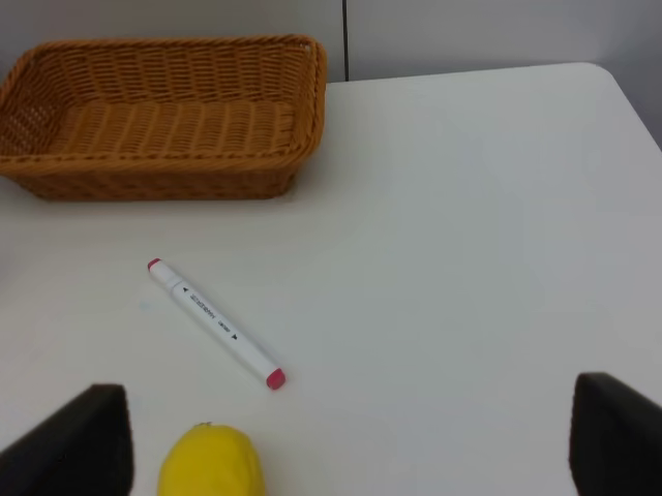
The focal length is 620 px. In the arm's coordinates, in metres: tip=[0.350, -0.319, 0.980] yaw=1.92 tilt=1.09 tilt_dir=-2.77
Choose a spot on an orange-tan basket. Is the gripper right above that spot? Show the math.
Orange-tan basket: at (164, 176)
Going straight down, the gripper lands: below the picture
Error right in the picture ≈ -0.145 m
Error up in the picture ≈ 0.313 m
Picture right, in the arm's axes = (cos(yaw), sin(yaw)) = (cos(1.92), sin(1.92)) = (-0.342, 0.940)
Picture up, in the arm's axes = (-sin(yaw), cos(yaw)) = (-0.940, -0.342)
Move = error right × picture right + error up × picture up = -0.145 × (-0.342, 0.940) + 0.313 × (-0.940, -0.342) = (-0.245, -0.243) m
Target = tip + move = (0.350, -0.319) + (-0.245, -0.243) = (0.105, -0.562) m
Length of the move = √((-0.245)² + (-0.243)²) = 0.345 m
Lined up (within 0.02 m)? 0.345 ≥ 0.02, so no
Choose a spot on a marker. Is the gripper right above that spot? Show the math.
Marker: at (215, 322)
Going straight down, the gripper lands: below the picture
Error right in the picture ≈ -0.093 m
Error up in the picture ≈ 0.188 m
Picture right, in the arm's axes = (cos(yaw), sin(yaw)) = (cos(1.92), sin(1.92)) = (-0.342, 0.940)
Picture up, in the arm's axes = (-sin(yaw), cos(yaw)) = (-0.940, -0.342)
Move = error right × picture right + error up × picture up = -0.093 × (-0.342, 0.940) + 0.188 × (-0.940, -0.342) = (-0.145, -0.152) m
Target = tip + move = (0.350, -0.319) + (-0.145, -0.152) = (0.205, -0.471) m
Length of the move = √((-0.145)² + (-0.152)²) = 0.210 m
Lined up (within 0.02 m)? 0.210 ≥ 0.02, so no
